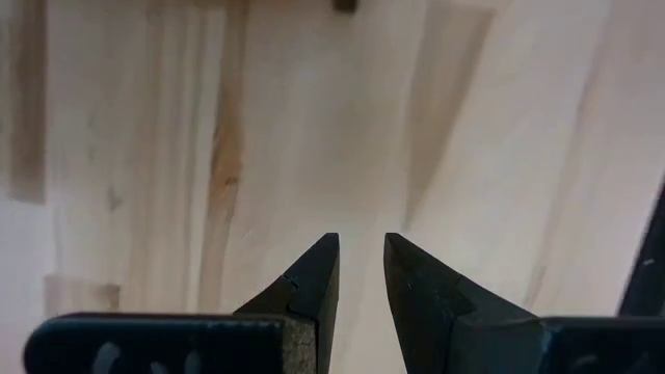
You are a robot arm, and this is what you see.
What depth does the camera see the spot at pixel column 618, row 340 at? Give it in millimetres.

36 millimetres from the camera.

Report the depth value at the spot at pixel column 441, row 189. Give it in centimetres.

The camera is 17.3 centimetres from the spot at pixel column 441, row 189.

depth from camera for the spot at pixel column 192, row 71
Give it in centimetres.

Its depth is about 16.6 centimetres.

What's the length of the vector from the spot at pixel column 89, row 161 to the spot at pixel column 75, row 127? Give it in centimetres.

approx 1.9 centimetres

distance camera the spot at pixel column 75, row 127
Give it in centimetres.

17.3 centimetres or so.

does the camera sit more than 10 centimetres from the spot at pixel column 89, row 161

yes

